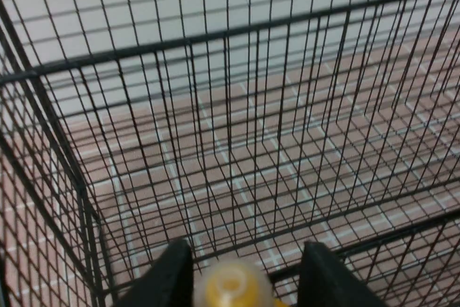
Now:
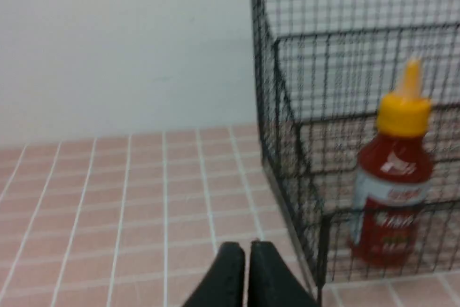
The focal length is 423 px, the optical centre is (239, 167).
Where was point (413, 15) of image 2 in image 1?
out of view
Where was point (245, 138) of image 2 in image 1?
hidden
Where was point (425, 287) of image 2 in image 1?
out of view
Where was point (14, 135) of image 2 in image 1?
out of view
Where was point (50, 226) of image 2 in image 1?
out of view
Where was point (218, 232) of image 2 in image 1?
out of view
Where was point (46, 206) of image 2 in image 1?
out of view
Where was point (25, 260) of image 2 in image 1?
out of view
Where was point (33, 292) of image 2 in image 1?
out of view
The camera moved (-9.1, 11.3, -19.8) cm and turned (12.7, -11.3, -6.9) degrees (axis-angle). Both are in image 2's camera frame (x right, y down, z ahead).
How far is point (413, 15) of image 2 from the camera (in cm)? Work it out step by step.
In image 1: out of view, so can't triangulate
Depth ~ 56.9 cm
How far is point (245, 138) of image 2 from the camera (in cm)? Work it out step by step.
In image 1: hidden, so can't triangulate
Depth ~ 60.2 cm
